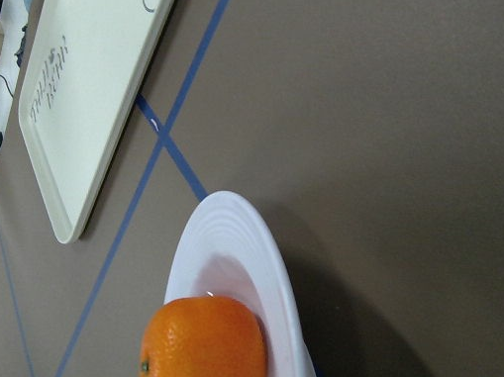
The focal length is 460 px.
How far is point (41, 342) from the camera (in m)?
0.551
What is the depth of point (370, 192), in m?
0.213
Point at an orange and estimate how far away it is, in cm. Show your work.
Location: (203, 352)
Opposite edges: (140, 368), (265, 368)
Size in the image = 265 - 140 = 125 px
Actual size ≈ 5.3 cm
Depth = focal length · actual size / size in the image = 460 · 5.3 / 125 = 19.5 cm
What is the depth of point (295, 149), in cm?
24.9
